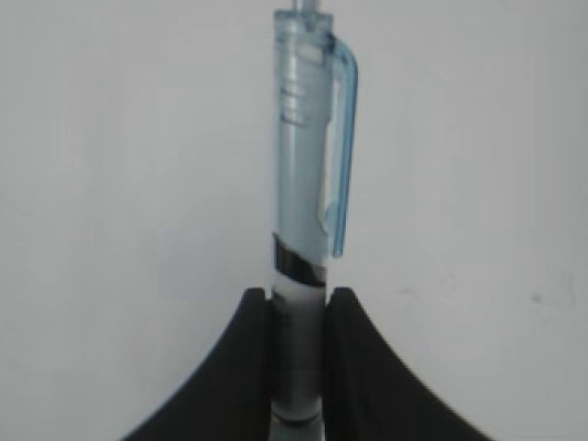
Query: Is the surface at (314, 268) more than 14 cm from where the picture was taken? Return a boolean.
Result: false
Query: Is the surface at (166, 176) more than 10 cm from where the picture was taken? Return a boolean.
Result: true
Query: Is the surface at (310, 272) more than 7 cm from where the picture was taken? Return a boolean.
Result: true
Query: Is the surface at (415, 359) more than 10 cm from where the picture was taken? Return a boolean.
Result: true
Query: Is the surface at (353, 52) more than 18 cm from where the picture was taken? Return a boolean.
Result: true
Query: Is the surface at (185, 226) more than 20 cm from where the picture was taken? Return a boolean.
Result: true
